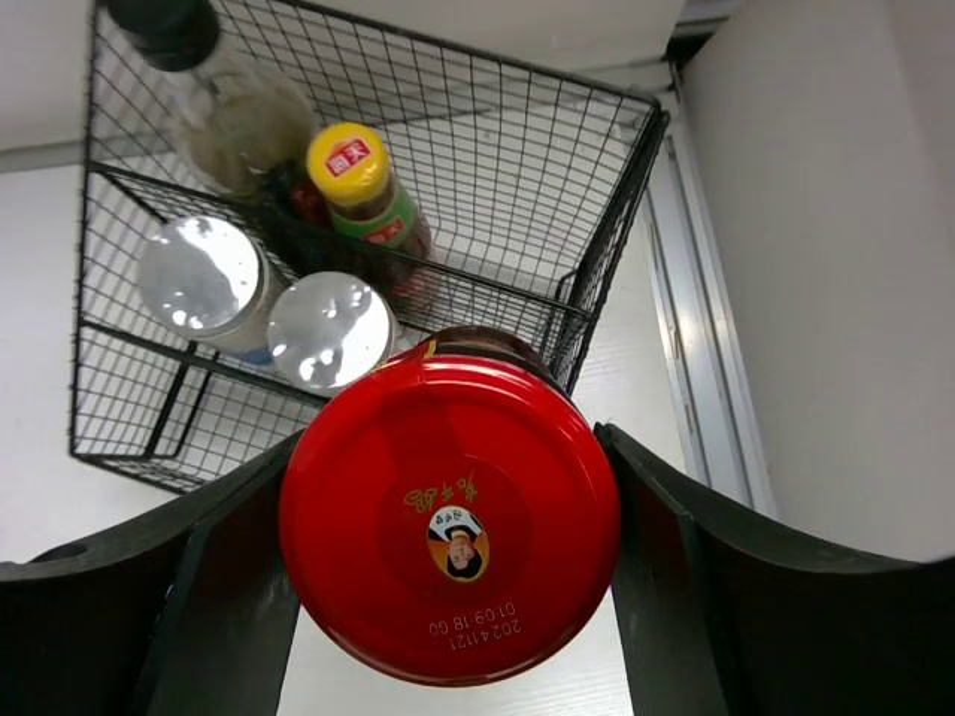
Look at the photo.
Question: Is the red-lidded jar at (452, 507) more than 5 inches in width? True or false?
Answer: false

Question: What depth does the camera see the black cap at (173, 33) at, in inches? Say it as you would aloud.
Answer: seven inches

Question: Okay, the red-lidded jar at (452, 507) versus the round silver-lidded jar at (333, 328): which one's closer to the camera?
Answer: the red-lidded jar

